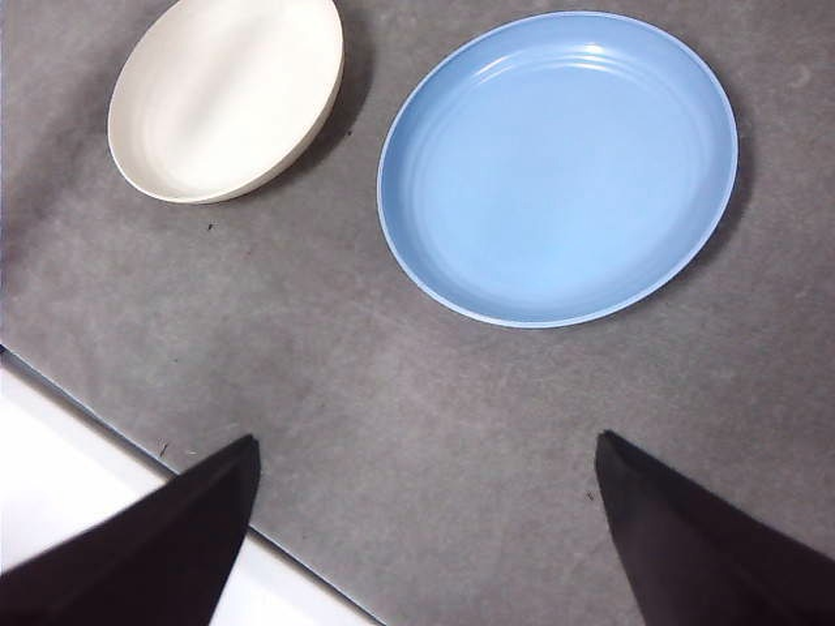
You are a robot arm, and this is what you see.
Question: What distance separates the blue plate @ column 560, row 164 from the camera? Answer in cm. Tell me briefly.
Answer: 35.3 centimeters or so.

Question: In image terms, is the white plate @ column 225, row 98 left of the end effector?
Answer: yes

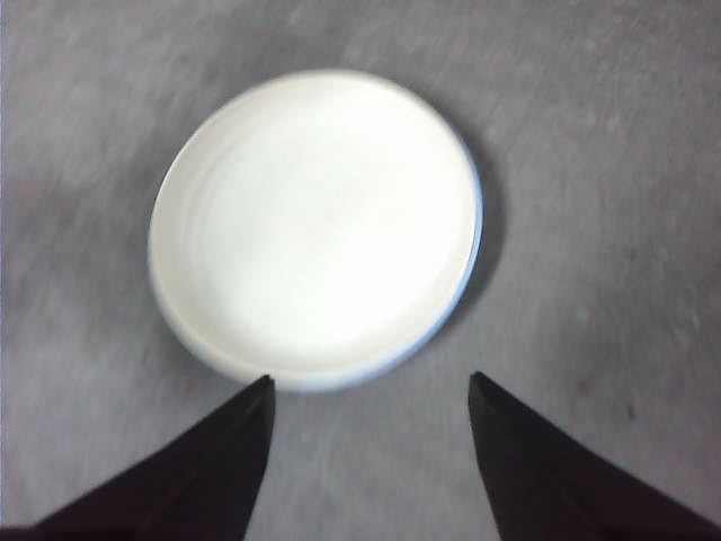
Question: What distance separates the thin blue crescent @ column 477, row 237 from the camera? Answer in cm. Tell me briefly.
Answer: 27.7 centimeters or so.

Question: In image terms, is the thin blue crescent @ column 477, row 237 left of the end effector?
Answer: no

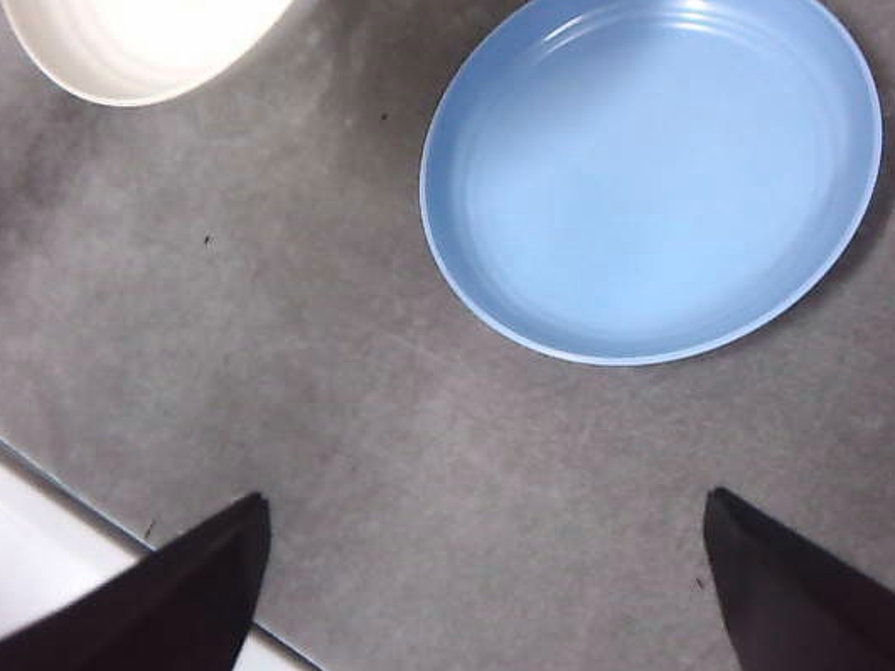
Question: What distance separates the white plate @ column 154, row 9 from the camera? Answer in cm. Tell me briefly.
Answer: 33.6 centimeters or so.

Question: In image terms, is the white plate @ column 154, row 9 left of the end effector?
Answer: yes

